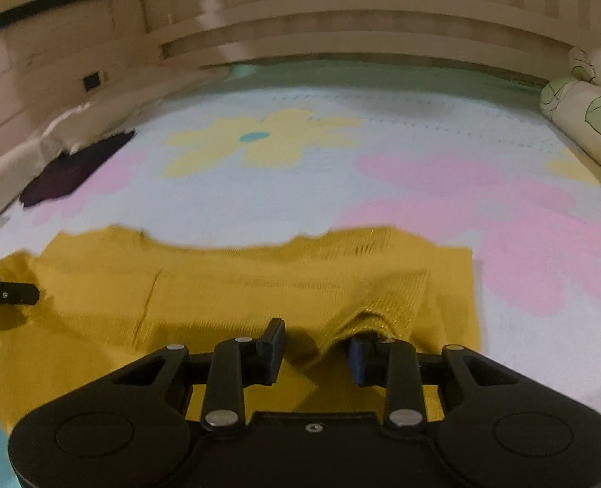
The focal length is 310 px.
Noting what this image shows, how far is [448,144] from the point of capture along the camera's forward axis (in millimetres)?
378

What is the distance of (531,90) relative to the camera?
623mm

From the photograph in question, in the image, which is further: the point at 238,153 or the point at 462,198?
the point at 238,153

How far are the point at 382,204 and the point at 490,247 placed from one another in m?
0.108

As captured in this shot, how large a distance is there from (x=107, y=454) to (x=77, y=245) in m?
0.337

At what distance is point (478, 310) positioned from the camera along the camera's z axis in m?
0.179

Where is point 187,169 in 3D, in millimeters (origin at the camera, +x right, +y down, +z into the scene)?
(-160, -105, 414)

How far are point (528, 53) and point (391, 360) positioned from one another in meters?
0.997

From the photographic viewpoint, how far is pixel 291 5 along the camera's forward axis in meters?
0.771

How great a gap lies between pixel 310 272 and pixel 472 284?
10.9 centimetres

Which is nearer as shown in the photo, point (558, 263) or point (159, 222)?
point (558, 263)

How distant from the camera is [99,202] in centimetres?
38.4

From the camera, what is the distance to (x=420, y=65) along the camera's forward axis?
77.4 cm

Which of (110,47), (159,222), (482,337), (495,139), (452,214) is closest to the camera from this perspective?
(482,337)

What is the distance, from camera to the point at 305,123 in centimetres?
48.4

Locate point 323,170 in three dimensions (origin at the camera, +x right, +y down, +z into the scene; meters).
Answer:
(0.025, -0.085, 0.351)

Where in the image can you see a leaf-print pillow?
[597,117]

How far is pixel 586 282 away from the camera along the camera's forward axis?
0.173 meters
